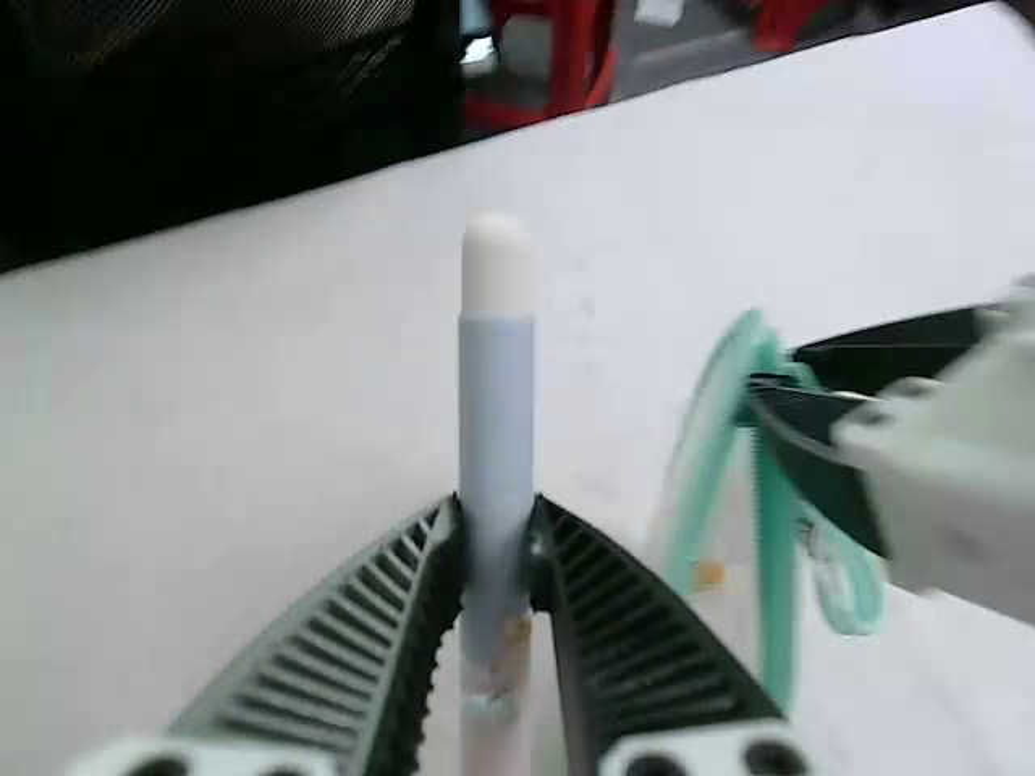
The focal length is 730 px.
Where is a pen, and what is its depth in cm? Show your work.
Location: (494, 390)
Endpoints: (458, 494), (534, 494)
Apparent size = 534 − 458 = 76 px
Real size ≈ 1.4 cm
Depth = focal length × real size / apparent size = 730 × 1.4 / 76 = 13.4 cm
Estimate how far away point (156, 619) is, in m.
0.360
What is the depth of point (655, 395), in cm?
44.0
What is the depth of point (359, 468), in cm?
40.6
